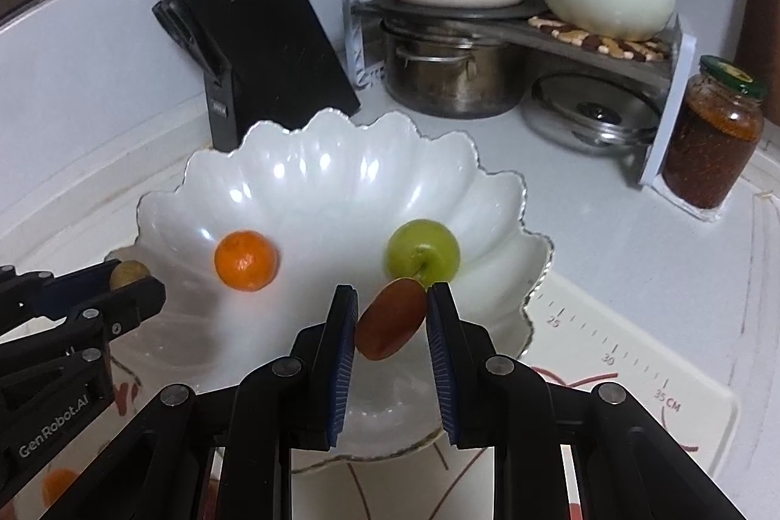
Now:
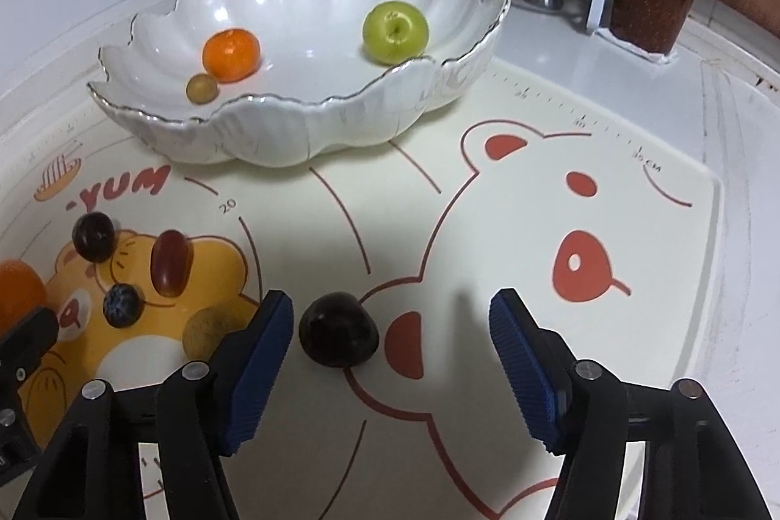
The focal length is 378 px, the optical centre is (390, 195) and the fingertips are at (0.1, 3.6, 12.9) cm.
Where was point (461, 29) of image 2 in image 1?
[497, 253]
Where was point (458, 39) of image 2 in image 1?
[492, 266]
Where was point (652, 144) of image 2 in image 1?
[680, 372]
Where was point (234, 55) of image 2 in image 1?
[246, 273]
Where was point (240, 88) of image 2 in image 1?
[255, 302]
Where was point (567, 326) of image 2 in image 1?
out of view
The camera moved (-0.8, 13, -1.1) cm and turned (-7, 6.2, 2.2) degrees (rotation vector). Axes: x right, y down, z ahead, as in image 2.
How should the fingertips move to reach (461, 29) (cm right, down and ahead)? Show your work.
Match in image 1: (497, 253)
Lens distortion: too large to triangulate
Depth by eye ≈ 25.7 cm
Right of the camera ≈ 5.3 cm
Down from the camera ≈ -12.3 cm
From the fingertips = (right, down, depth) - fingertips = (5.3, -12.3, 25.7) - (0.1, 3.6, 12.9) = (5.2, -15.9, 12.8) cm
Would the fingertips close on that exact spot? no
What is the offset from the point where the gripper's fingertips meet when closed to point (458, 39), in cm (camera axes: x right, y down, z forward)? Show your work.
Match in image 1: (492, 266)
Lens distortion: too large to triangulate
Depth by eye ≈ 25.7 cm
Right of the camera ≈ 5.0 cm
Down from the camera ≈ -11.5 cm
From the fingertips = (right, down, depth) - fingertips = (5.0, -11.5, 25.7) - (0.1, 3.6, 12.9) = (4.9, -15.1, 12.8) cm
Would the fingertips close on that exact spot? no
